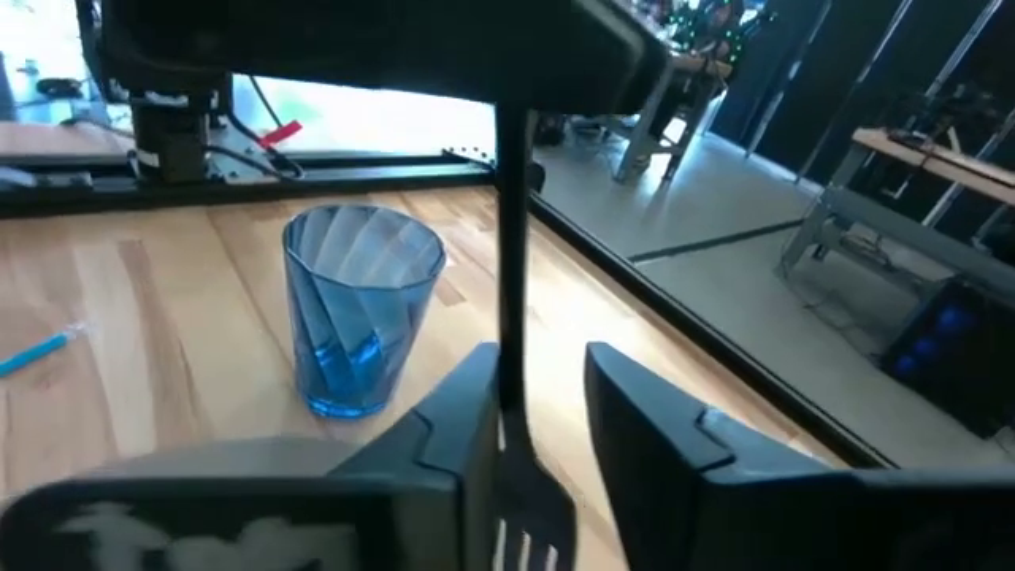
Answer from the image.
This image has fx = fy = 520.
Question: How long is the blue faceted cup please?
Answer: 12.9 cm

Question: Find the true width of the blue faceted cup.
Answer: 7.5 cm

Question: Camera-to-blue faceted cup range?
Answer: 32.3 cm

